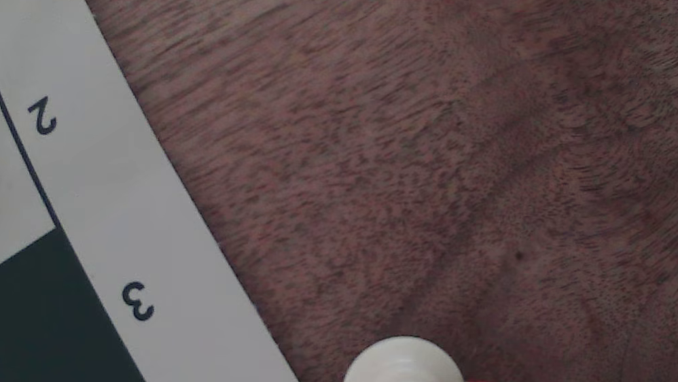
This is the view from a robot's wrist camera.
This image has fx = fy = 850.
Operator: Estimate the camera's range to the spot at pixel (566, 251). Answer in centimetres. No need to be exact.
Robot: 14 cm
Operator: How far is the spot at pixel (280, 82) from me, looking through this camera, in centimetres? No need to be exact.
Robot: 14 cm
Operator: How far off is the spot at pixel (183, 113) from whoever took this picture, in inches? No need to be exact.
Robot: 6 in
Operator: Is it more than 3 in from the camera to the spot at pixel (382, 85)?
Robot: yes
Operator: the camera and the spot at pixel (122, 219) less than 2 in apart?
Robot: no
